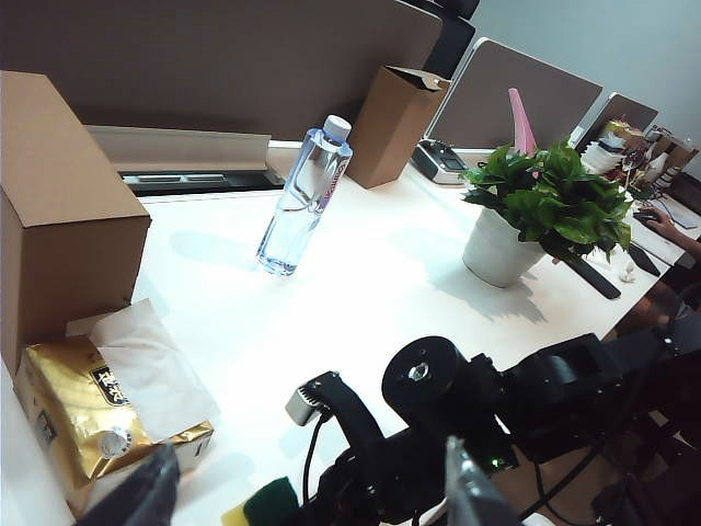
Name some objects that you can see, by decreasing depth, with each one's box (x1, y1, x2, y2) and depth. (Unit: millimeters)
- brown cardboard box: [653, 135, 699, 170]; 2595 mm
- black computer mouse: [633, 210, 659, 224]; 2082 mm
- pink watering spike: [508, 88, 537, 156]; 1048 mm
- brown cardboard box: [346, 67, 450, 188]; 994 mm
- potted green plant: [462, 141, 631, 287]; 822 mm
- clear plastic water bottle: [257, 115, 353, 276]; 608 mm
- gold tissue pack: [15, 336, 214, 517]; 372 mm
- brown cardboard box: [0, 71, 150, 376]; 367 mm

